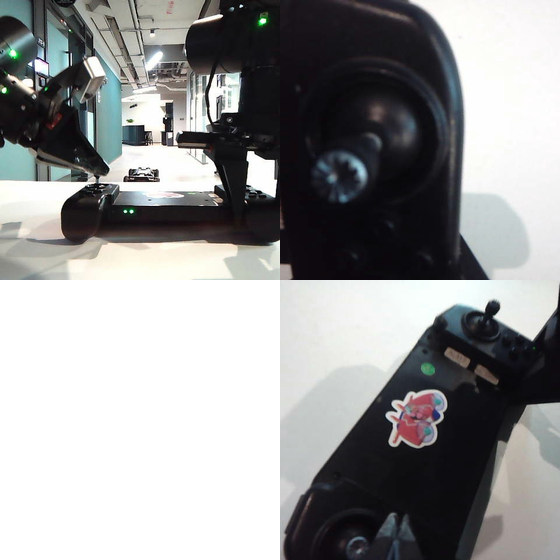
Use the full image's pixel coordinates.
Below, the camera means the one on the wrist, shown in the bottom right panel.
[request] Given the red-and-white sticker at <416, 418> and the spot at <495, 487>, return the one farther from the camera.
(A) the spot at <495, 487>
(B) the red-and-white sticker at <416, 418>
[reply] (A) the spot at <495, 487>
[request] Given the spot at <365, 518> and the spot at <506, 494>, return the one farther from the camera.
(A) the spot at <365, 518>
(B) the spot at <506, 494>
[reply] (B) the spot at <506, 494>
[request] Given the spot at <535, 464> and the spot at <436, 548>, return the one farther from the camera.
(A) the spot at <436, 548>
(B) the spot at <535, 464>
[reply] (B) the spot at <535, 464>
[request] Given the spot at <328, 378> and the spot at <384, 297>, return the one farther from the camera.
(A) the spot at <328, 378>
(B) the spot at <384, 297>
[reply] (B) the spot at <384, 297>
